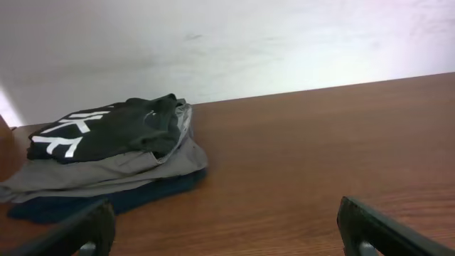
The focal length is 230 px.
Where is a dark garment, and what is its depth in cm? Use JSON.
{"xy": [45, 210], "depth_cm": 30.7}
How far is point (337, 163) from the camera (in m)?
0.361
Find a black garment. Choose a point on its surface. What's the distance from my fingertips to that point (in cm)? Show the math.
Where the fingertips would meet: pixel (225, 210), depth ≈ 9.5 cm
Black garment: pixel (130, 125), depth ≈ 38.5 cm
Forward = object depth - fingertip depth = 38.5 - 9.5 = 29.0 cm
Right of the fingertips ≈ -16.2 cm
Down from the fingertips ≈ -3.9 cm
Straight-line distance = √(forward² + right² + down²) = √(29.0² + (-16.2)² + (-3.9)²) = 33.4 cm
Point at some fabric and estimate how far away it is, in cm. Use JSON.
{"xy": [43, 174], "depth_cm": 30.9}
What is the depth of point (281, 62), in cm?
58.4
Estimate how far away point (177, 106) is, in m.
0.454
